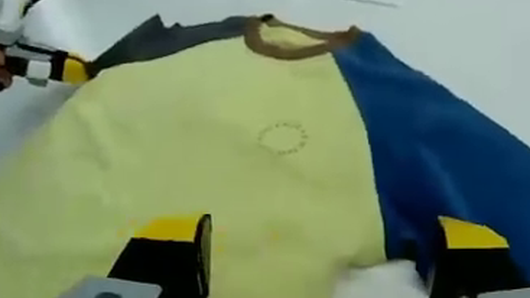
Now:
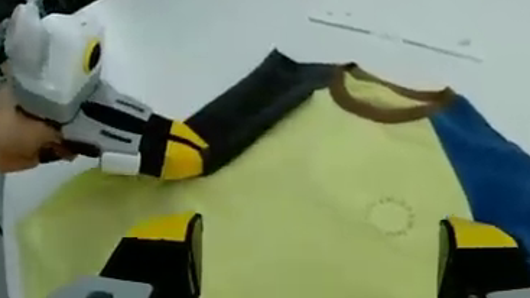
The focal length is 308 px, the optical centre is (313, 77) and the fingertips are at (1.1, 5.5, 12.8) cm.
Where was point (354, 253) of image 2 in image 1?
[247, 171]
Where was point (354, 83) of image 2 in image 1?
[267, 30]
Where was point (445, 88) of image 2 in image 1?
[351, 27]
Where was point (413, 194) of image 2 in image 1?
[309, 119]
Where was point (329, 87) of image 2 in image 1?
[244, 36]
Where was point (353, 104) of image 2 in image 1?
[262, 47]
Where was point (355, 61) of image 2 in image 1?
[273, 13]
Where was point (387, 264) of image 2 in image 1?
[278, 180]
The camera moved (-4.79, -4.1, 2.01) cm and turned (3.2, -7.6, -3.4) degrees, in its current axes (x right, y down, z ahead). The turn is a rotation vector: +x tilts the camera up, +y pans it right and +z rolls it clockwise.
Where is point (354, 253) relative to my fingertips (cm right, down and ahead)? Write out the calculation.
In image 1: (247, 171)
Lens distortion: too large to triangulate
Depth ≈ 17.3 cm
Right of the camera ≈ 2.6 cm
Down from the camera ≈ 11.3 cm
Offset = (right, down, depth) − fingertips = (2.6, 11.3, 17.3) − (1.1, 5.5, 12.8) = (1.5, 5.8, 4.5) cm
Would the fingertips close on that exact spot? no
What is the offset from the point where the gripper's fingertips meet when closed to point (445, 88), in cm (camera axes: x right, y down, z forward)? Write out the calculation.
In image 1: (351, 27)
Lens distortion: too large to triangulate
Depth ≈ 29.0 cm
Right of the camera ≈ 13.3 cm
Down from the camera ≈ 1.2 cm
Offset = (right, down, depth) − fingertips = (13.3, 1.2, 29.0) − (1.1, 5.5, 12.8) = (12.2, -4.3, 16.2) cm
Would the fingertips close on that exact spot? no
